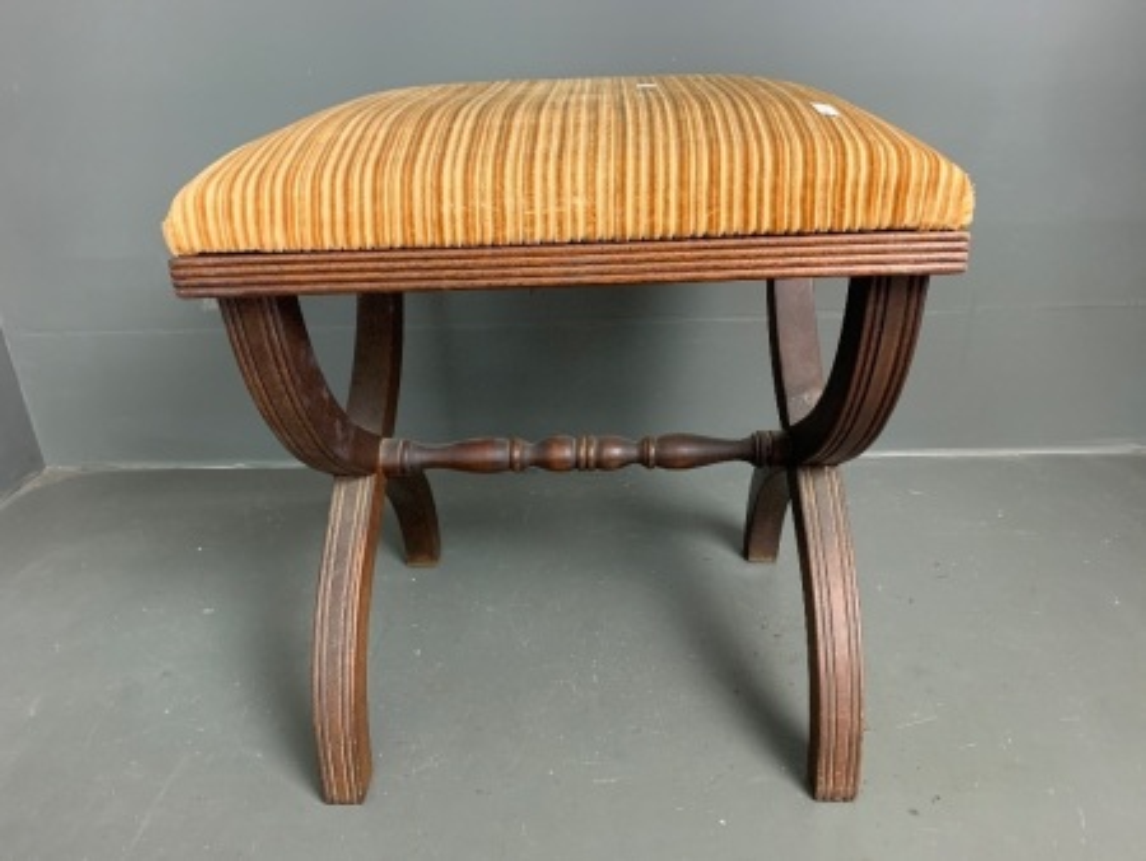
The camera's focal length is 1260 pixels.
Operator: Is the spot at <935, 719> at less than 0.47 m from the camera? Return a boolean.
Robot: false
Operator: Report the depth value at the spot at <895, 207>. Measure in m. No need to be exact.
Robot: 0.77 m
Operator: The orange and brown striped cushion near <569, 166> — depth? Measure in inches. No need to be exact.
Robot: 30 in
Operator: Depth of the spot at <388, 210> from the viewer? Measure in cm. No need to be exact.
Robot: 77 cm
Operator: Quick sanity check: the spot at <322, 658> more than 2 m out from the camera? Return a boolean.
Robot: false
